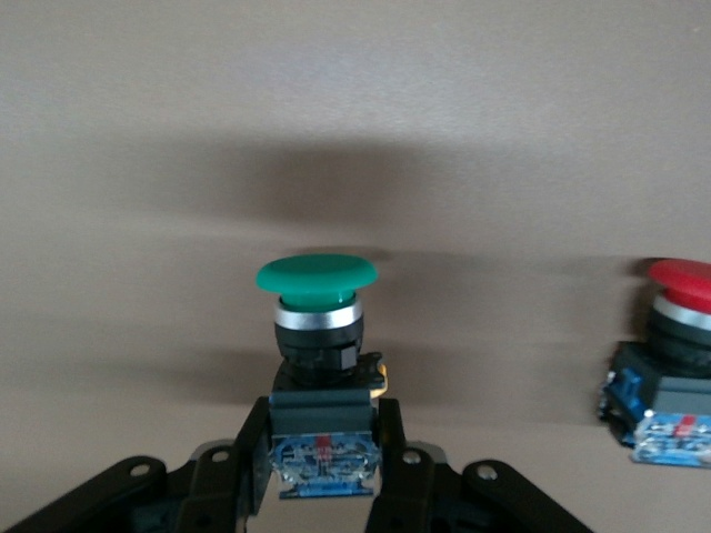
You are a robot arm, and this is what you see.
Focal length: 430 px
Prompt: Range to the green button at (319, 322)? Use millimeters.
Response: 139 millimeters

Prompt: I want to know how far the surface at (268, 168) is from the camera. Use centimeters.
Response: 16.9 centimeters

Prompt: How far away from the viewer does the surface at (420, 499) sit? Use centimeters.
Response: 9.5 centimeters

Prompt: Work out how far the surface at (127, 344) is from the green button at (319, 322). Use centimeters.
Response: 10.6 centimeters

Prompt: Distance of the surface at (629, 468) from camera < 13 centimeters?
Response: no

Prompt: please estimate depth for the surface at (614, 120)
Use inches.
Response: 6.4 inches

